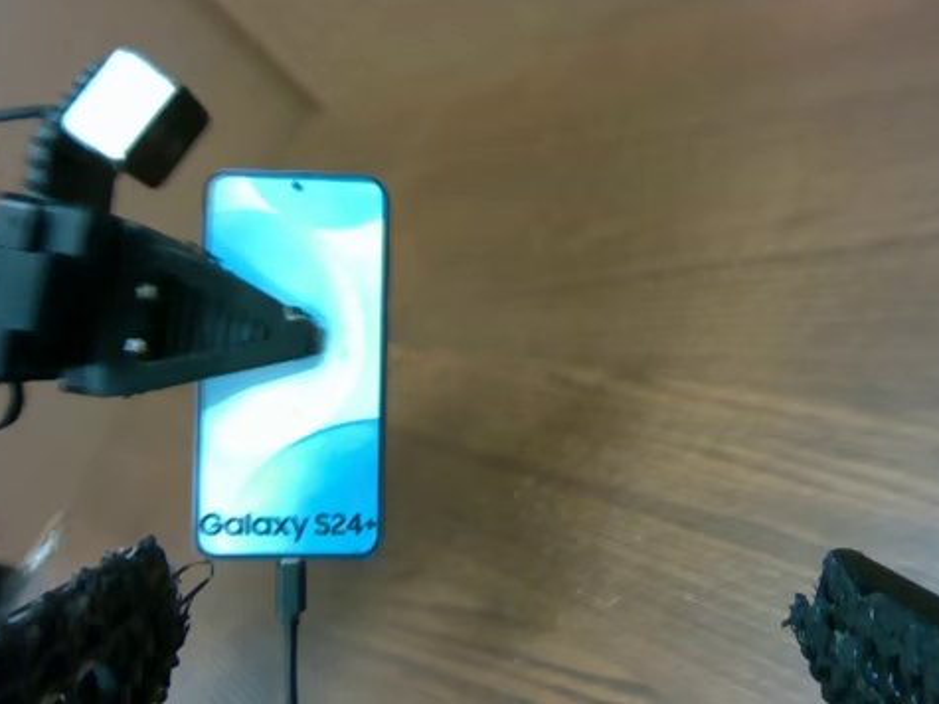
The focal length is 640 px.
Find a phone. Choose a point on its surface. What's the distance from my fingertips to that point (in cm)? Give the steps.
Where the fingertips would meet: at (506, 580), depth: about 9.5 cm
Phone: at (287, 453), depth: about 25.9 cm
Ahead = object depth - fingertip depth = 25.9 - 9.5 = 16.4 cm
Right of the fingertips: about -8.9 cm
Down from the fingertips: about 0.9 cm
Total distance = sqrt(ahead^2 + right^2 + down^2) = sqrt(16.4^2 + (-8.9)^2 + 0.9^2) = 18.7 cm
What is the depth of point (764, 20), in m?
0.50
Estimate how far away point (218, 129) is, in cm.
95.4
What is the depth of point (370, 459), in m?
0.26
